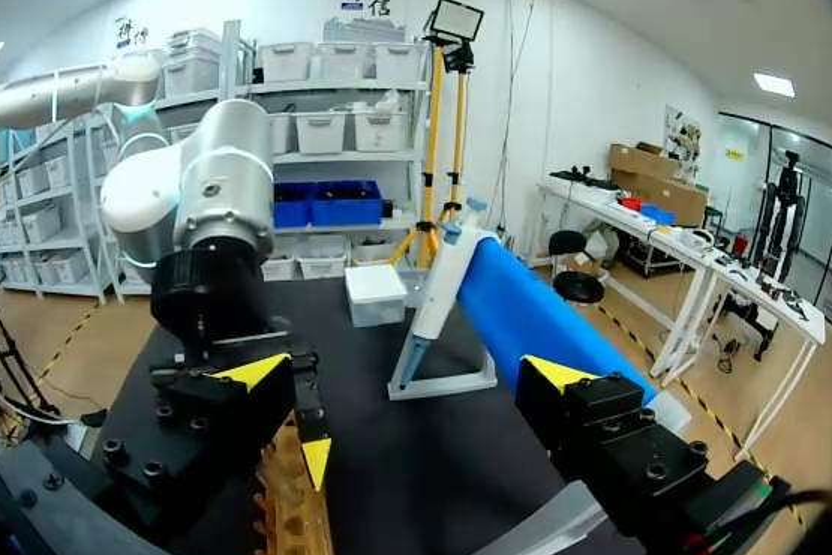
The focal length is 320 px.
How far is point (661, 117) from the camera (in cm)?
273.9
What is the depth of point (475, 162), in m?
2.466
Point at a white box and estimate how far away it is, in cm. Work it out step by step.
Location: (377, 291)
Opposite edges: (349, 298), (405, 291)
Size in the image = √((405 − 349)² + (298 − 291)²) = 56 px
Actual size ≈ 10.5 cm
Depth = focal length × actual size ÷ size in the image = 320 × 10.5 ÷ 56 = 60.0 cm
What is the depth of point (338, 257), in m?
2.007
